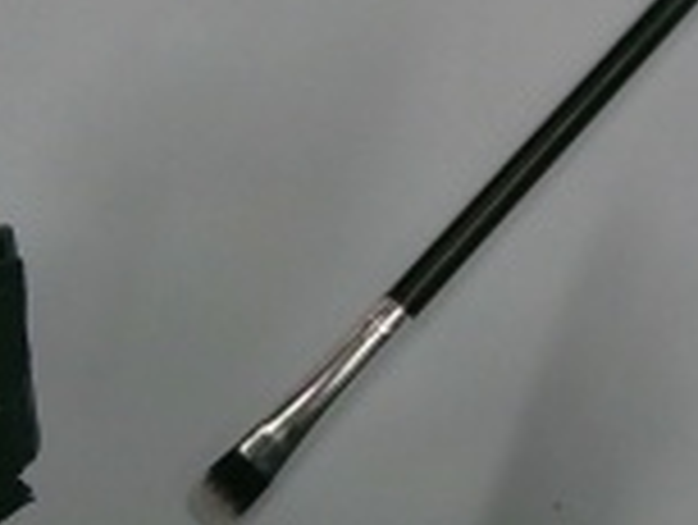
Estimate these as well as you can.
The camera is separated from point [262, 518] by 19.1 cm.
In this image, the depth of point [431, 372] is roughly 19.5 cm.
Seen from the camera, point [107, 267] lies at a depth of 21.1 cm.
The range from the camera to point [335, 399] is 19.6 cm.
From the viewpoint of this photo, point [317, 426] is 19.5 cm away.
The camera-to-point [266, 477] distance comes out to 19.2 cm.
